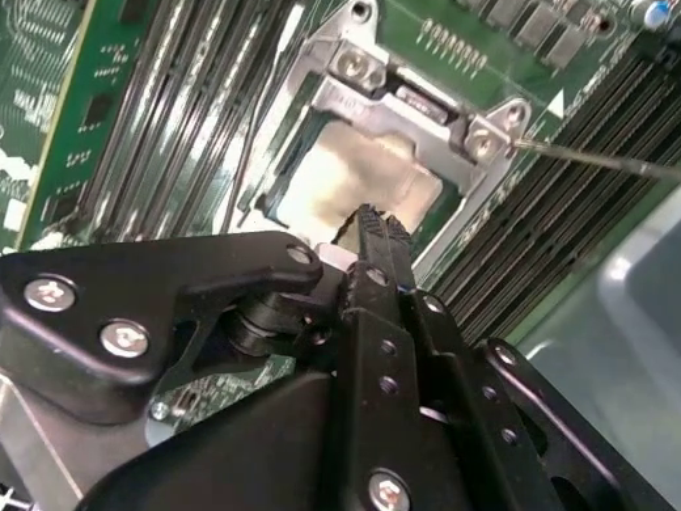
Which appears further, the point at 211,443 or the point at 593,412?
the point at 593,412

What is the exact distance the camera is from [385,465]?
6.5 centimetres

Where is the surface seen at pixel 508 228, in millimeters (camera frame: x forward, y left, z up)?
(179, -58, 9)

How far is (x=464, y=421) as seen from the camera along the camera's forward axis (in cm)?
8.7

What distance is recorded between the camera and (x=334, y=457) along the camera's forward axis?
66 millimetres

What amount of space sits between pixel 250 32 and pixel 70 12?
0.051 metres

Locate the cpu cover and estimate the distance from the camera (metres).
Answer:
(358, 72), 0.151 metres

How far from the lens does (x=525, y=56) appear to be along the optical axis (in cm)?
15.2

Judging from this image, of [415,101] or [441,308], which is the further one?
[415,101]

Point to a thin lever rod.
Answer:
[612, 161]

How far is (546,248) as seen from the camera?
0.595 feet

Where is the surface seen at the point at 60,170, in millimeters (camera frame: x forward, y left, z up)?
(144, 78, 24)

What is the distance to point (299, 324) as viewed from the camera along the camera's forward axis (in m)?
0.111

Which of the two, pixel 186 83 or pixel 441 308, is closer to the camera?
pixel 441 308

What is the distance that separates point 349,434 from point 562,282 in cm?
14.9

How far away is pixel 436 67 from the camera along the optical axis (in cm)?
15.4

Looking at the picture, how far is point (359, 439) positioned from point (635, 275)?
15.1cm

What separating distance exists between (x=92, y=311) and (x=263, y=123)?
104 millimetres

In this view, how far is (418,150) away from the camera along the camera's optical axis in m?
0.160
